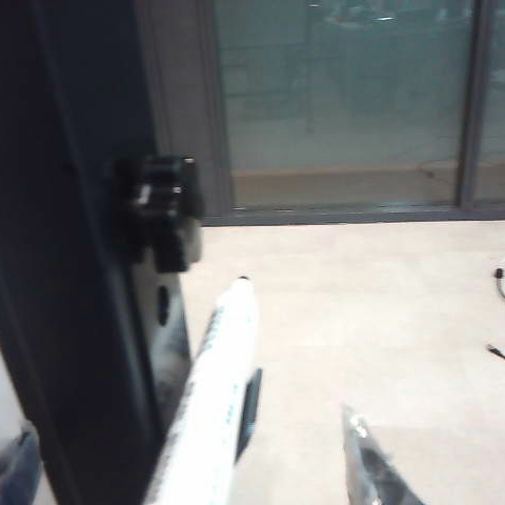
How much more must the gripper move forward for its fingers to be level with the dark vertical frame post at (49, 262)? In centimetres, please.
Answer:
About 0.5 centimetres
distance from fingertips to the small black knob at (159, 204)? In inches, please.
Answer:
About 1.8 inches
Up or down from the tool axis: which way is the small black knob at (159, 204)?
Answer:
Up
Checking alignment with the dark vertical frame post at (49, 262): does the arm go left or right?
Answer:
Left
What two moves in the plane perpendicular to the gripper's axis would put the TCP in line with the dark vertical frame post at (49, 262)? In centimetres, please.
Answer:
Left: 2.2 centimetres, then up: 3.8 centimetres
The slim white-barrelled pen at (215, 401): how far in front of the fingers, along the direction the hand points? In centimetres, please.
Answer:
About 1.3 centimetres
